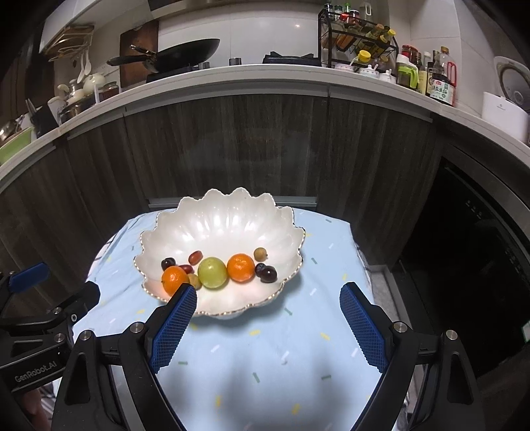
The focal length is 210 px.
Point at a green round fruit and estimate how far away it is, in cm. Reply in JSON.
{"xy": [212, 273], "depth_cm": 29.8}
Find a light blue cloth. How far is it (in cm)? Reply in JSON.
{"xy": [265, 348], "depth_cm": 24.6}
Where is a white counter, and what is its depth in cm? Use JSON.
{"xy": [232, 80], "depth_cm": 39.1}
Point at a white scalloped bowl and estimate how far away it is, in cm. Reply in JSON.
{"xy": [229, 219], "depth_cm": 42.6}
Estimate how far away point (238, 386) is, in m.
0.203
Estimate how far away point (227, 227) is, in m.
0.424
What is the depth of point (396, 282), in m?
0.752
